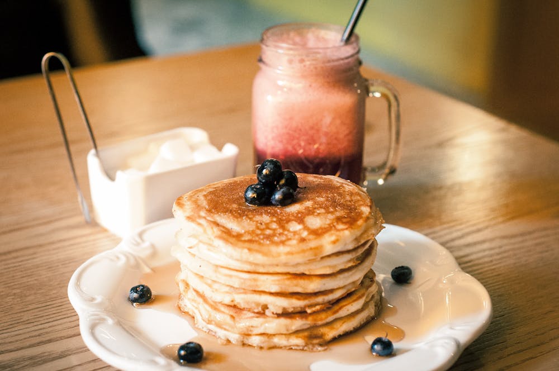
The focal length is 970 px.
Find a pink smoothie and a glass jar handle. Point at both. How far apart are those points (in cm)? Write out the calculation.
Pink smoothie: at (310, 103), depth ~ 65.9 cm
Glass jar handle: at (393, 130), depth ~ 70.7 cm
Offset in the image plane ~ 6.4 cm
Depth offset = 70.7 - 65.9 = 4.8 cm
Total distance = sqrt(offset in the image plane**2 + depth offset**2) = sqrt(6.4**2 + 4.8**2) = 8.0 cm
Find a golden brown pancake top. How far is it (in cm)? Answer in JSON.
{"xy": [274, 222], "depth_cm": 54.5}
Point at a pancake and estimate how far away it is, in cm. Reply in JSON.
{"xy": [279, 262], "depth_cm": 52.3}
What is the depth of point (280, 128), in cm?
66.8
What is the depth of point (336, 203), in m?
0.56
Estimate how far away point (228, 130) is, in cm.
83.0
